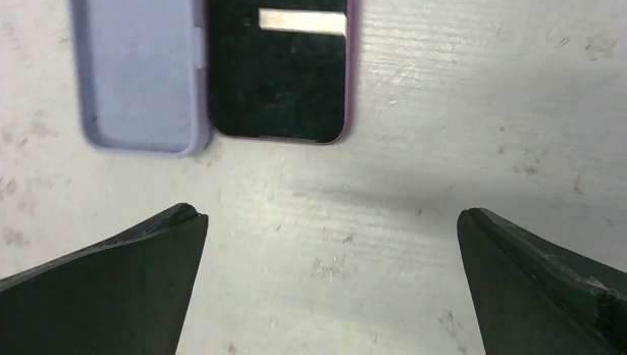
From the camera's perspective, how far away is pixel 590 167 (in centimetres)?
17.2

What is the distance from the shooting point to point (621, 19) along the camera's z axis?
158 millimetres

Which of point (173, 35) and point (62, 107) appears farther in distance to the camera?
point (62, 107)

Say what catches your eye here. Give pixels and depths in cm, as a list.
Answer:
- case (137, 48): 22.8 cm
- phone (279, 37): 19.8 cm

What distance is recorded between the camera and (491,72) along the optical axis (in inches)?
6.98

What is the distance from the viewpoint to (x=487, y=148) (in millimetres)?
184

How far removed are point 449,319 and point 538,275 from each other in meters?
0.124

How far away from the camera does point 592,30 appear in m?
0.162

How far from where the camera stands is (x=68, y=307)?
79mm

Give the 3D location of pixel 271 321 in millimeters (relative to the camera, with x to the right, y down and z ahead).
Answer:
(-22, 76, 238)

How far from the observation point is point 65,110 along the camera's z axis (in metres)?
0.255

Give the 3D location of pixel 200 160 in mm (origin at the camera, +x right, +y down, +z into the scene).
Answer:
(-58, -9, 232)

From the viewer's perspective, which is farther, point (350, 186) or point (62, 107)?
point (62, 107)

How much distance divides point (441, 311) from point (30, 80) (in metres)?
0.258

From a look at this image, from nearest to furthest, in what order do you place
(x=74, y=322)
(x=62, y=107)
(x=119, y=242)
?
(x=74, y=322)
(x=119, y=242)
(x=62, y=107)

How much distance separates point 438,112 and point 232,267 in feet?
0.435

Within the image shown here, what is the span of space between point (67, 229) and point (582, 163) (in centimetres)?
27.7

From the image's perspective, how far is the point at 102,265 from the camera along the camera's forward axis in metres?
0.093
